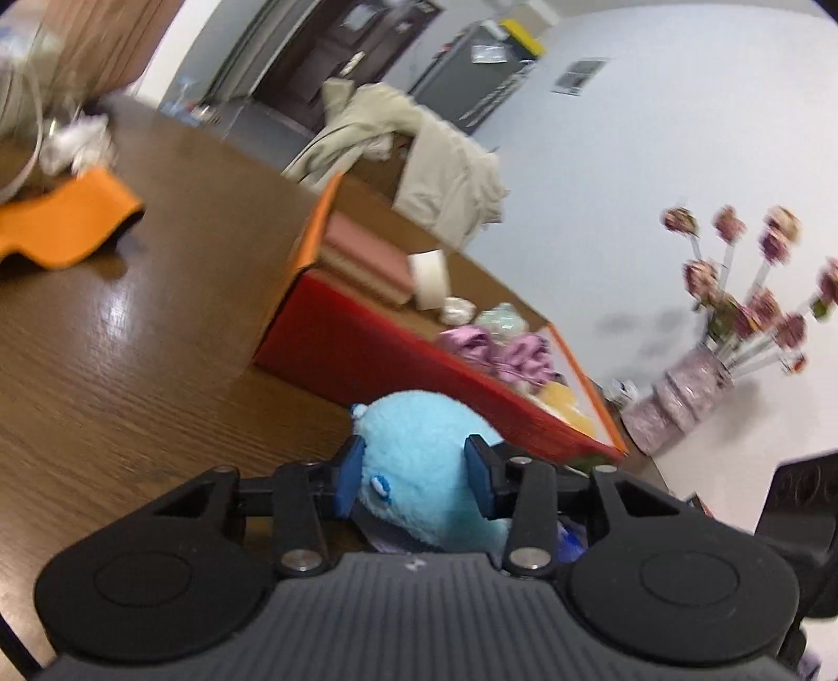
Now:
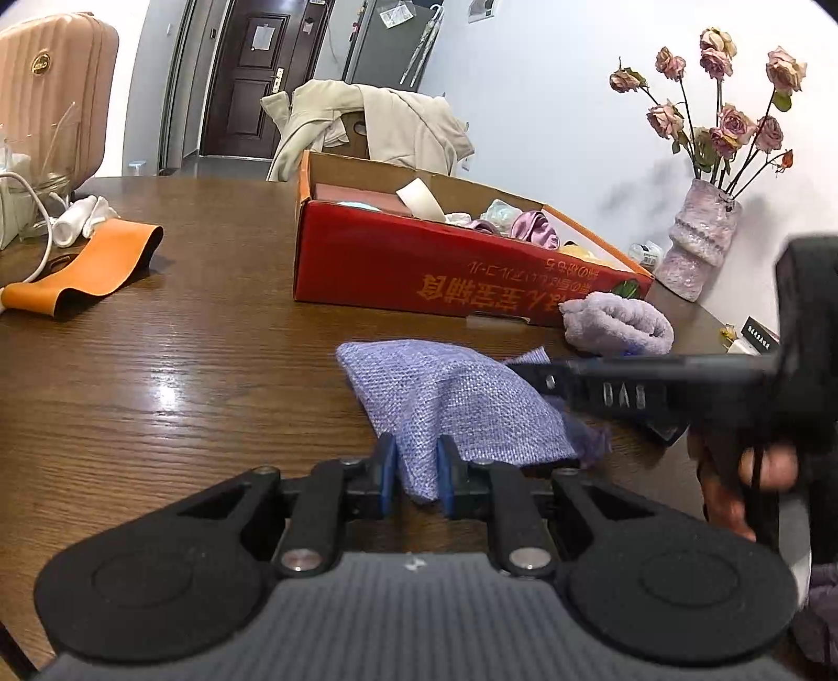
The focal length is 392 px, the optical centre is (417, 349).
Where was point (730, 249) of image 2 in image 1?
[704, 420]
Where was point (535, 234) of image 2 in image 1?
[530, 362]
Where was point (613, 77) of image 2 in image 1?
[668, 213]
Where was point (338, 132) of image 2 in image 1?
[381, 146]
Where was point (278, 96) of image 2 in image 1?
[341, 85]
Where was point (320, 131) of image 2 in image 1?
[365, 138]
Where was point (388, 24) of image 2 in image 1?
[476, 58]
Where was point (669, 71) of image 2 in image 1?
[724, 230]
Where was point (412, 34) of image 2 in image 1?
[494, 78]
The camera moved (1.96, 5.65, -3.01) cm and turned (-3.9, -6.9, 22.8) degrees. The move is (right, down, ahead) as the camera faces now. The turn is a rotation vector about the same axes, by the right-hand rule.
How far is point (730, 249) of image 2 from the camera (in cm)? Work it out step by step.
In image 1: (704, 420)
Lens distortion: too large to triangulate
Estimated depth ~ 60.0 cm
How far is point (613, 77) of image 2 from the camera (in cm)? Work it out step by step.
In image 1: (668, 213)
Lens distortion: too large to triangulate
Estimated depth ~ 58.2 cm
